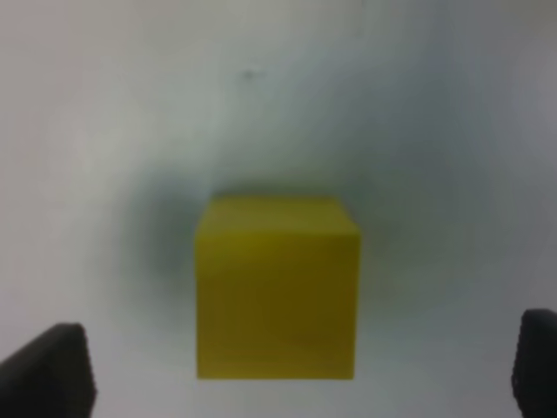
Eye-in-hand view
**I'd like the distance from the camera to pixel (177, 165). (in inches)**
About 6.2 in.

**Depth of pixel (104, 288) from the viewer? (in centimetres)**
About 16.3 cm.

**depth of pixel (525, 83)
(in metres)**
About 0.158 m.

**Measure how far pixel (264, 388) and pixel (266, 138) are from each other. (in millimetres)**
About 81 mm.

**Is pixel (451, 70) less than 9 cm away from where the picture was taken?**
No.

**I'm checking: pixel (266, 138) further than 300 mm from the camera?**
No.

